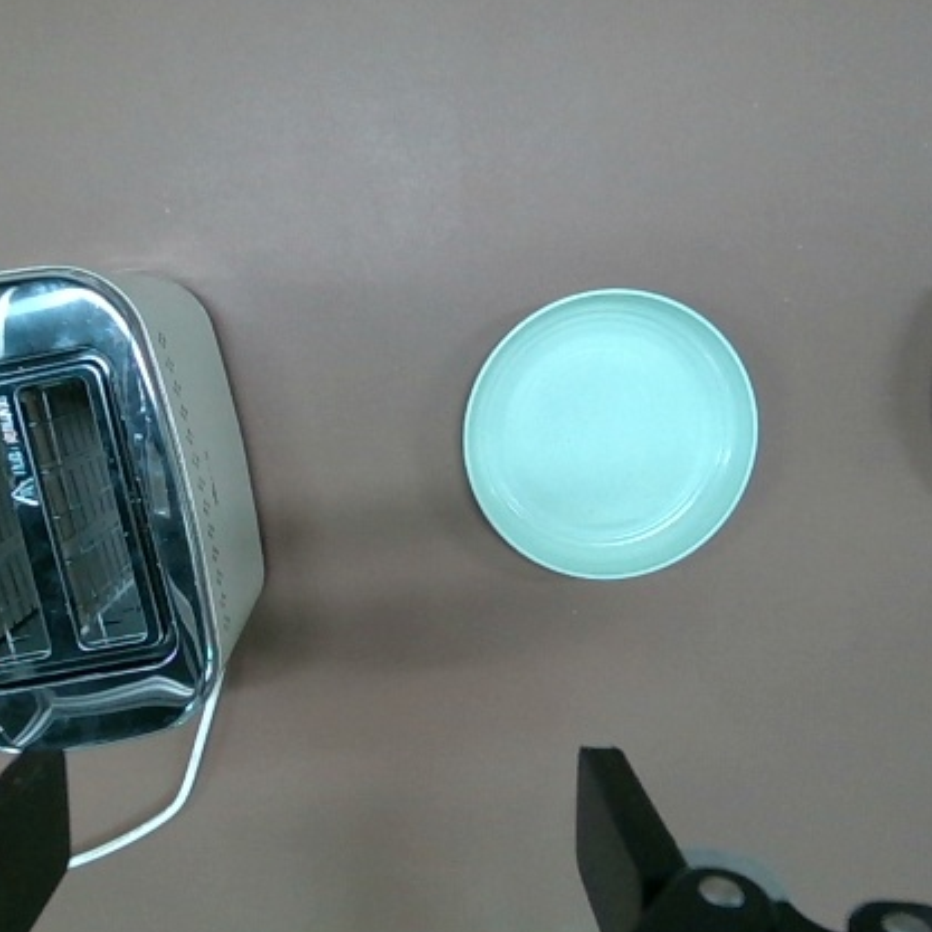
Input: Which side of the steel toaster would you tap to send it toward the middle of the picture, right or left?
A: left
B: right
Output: A
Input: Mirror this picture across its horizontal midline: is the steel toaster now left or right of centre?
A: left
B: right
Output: A
